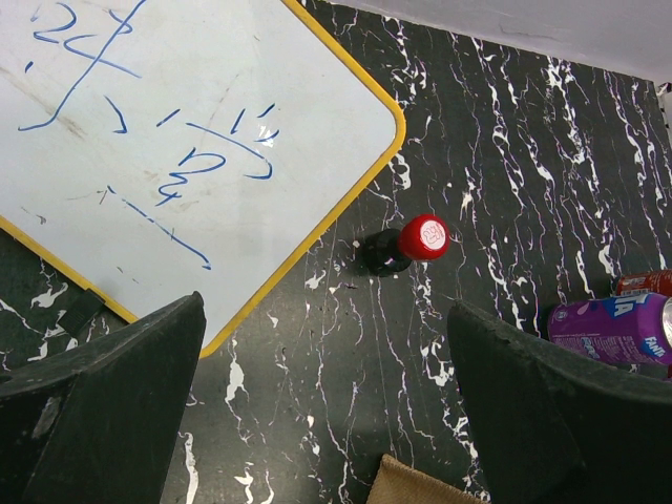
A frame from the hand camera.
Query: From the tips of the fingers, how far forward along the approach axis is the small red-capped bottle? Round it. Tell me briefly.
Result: 14 centimeters from the fingertips.
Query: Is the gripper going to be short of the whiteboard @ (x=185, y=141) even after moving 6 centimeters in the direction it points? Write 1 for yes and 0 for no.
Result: 1
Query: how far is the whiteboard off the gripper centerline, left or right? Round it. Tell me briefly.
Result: 8 centimeters to the left.
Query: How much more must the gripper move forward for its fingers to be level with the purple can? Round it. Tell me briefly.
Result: That'd be 10 centimeters.
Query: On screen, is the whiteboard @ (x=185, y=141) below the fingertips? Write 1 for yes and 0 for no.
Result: 0.
